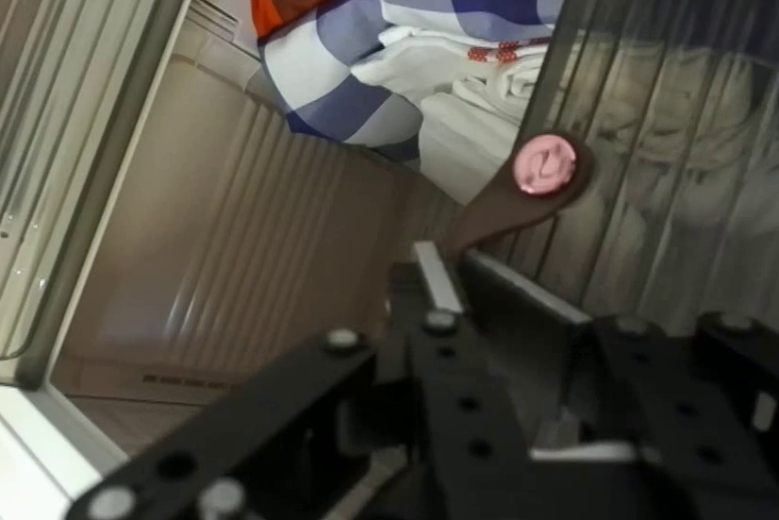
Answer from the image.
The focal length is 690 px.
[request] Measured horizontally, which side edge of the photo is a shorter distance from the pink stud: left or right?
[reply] Right
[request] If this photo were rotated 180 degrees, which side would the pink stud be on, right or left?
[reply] Left
